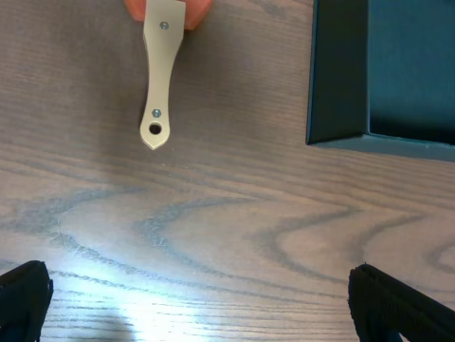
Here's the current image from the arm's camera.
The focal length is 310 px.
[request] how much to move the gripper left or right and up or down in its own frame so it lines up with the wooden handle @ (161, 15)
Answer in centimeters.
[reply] left: 3.3 cm; up: 7.6 cm
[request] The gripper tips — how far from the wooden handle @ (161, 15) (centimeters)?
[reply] 23.6 cm
